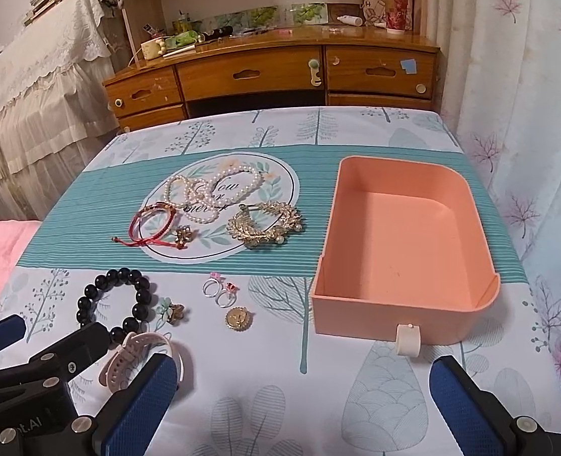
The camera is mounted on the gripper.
The spot at (276, 289) is how far from the spot at (278, 279), in mm? A rough figure will do. Write numbers in words. Answer: Eleven millimetres.
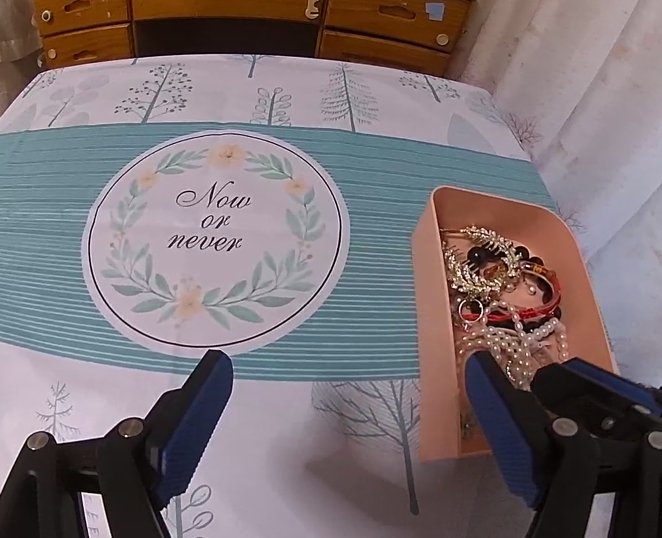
The spot at (164, 38) is how far from the table at (67, 260), in mm? A rough figure will do. Write numbers in words. Answer: Eight hundred twenty-one millimetres.
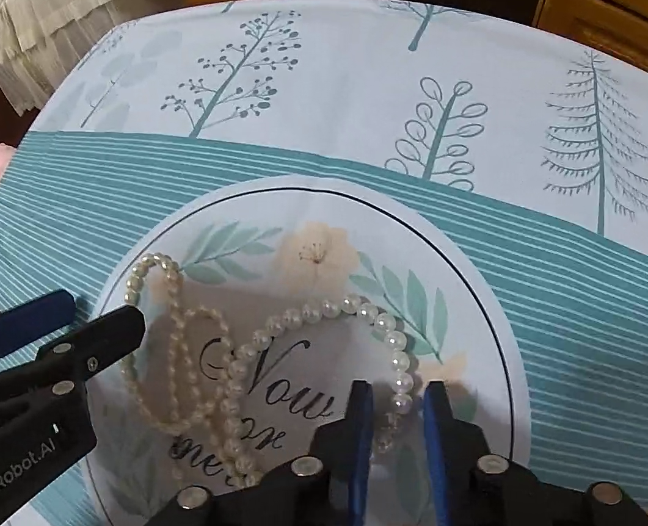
The spot at (598, 98) is how far from the round printed mat at (476, 347), in mm? A rough figure will do. Write numbers in words. Answer: One hundred sixty-nine millimetres.
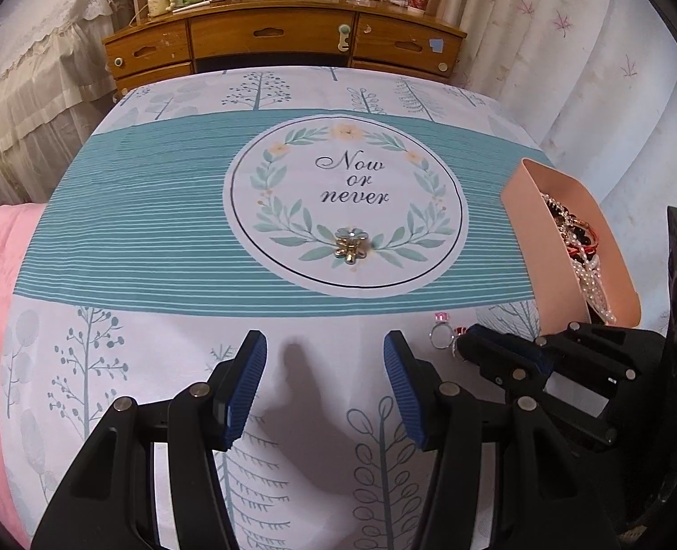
The spot at (126, 389) is how far from the gold brooch at (350, 246), in mm? A rough figure will do. Write numbers in words. Answer: One hundred seventy-five millimetres.
